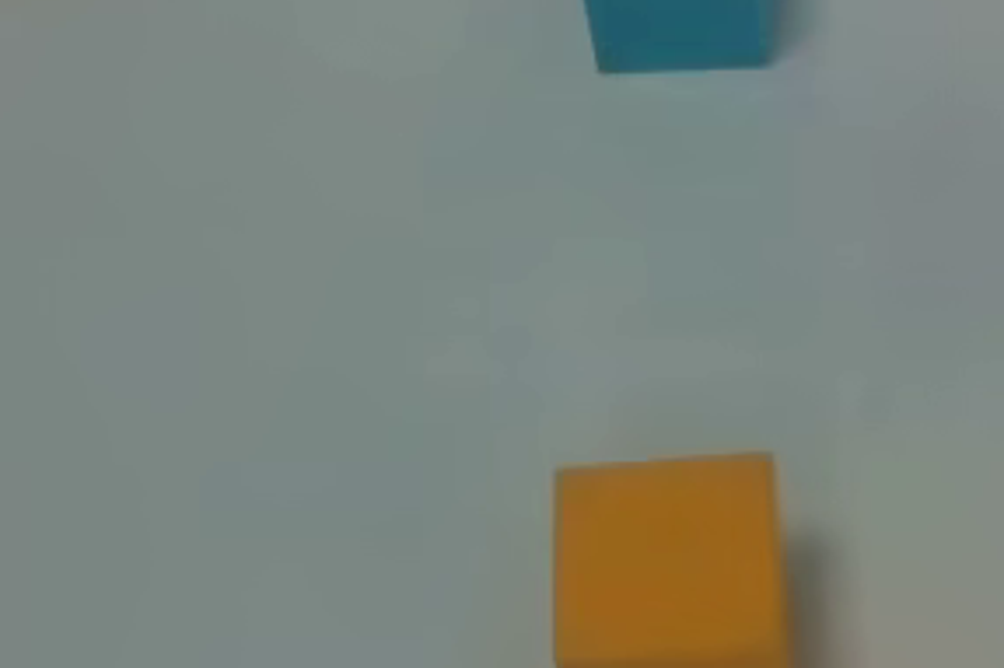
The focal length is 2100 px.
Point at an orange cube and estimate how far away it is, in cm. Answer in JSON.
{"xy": [676, 631], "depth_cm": 35.8}
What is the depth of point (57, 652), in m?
0.421
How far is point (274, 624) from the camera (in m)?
0.415
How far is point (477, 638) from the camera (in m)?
0.404
